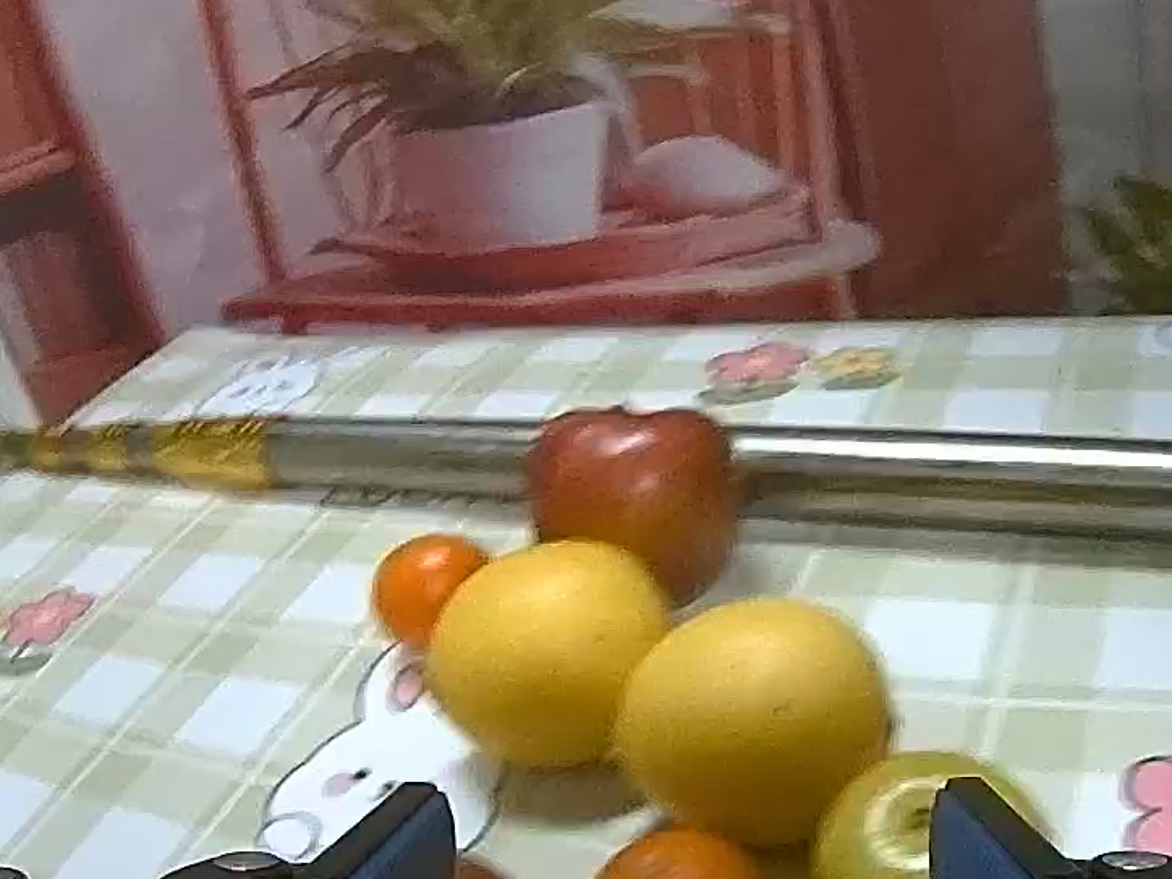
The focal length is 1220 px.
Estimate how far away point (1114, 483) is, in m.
0.322
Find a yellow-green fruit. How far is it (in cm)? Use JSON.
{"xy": [870, 853], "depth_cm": 21.8}
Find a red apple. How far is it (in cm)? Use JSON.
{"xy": [645, 479], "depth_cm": 32.2}
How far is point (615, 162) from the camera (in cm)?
70.2
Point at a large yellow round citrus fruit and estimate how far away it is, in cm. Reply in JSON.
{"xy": [743, 721], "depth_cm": 24.6}
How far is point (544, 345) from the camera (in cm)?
55.3
